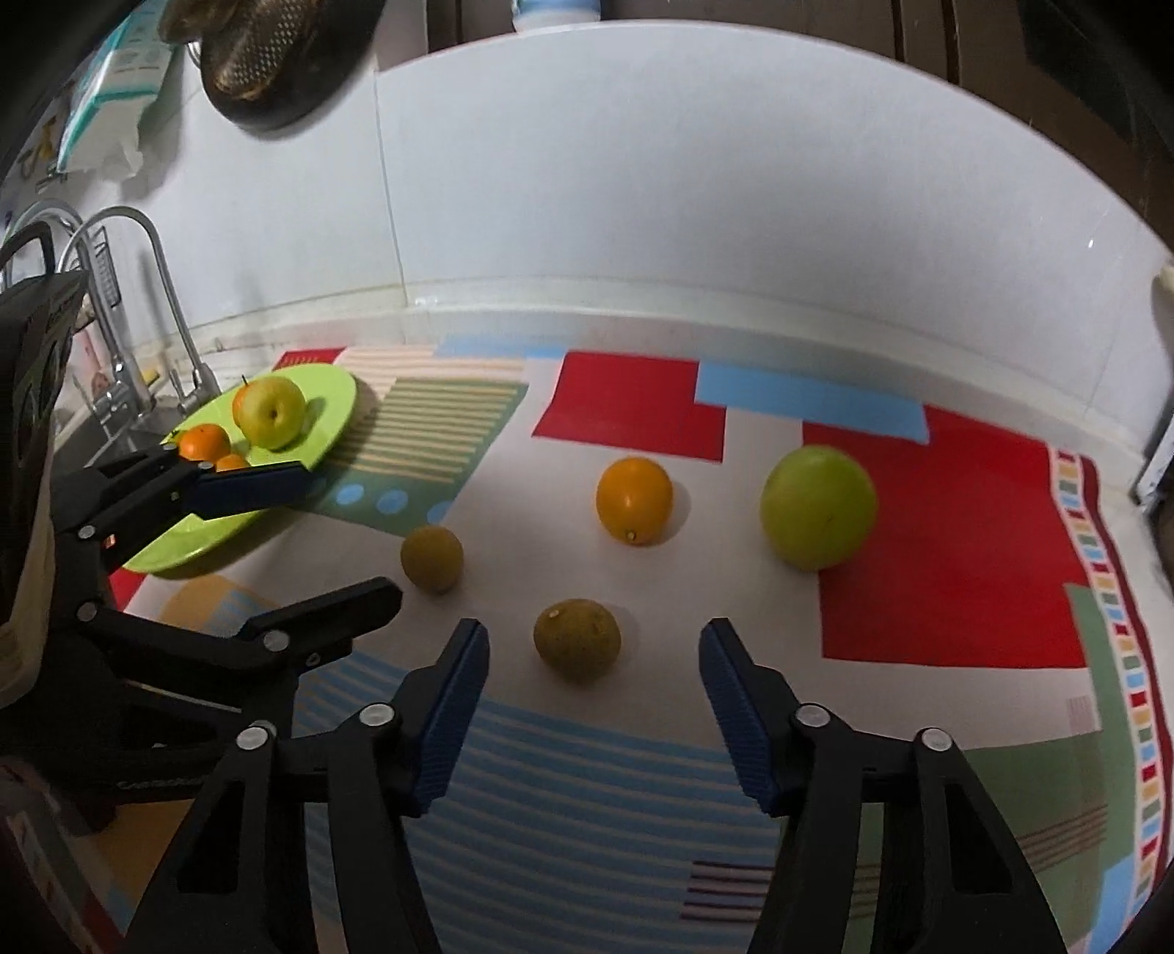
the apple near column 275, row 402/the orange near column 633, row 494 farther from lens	the apple
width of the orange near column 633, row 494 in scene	0.03 metres
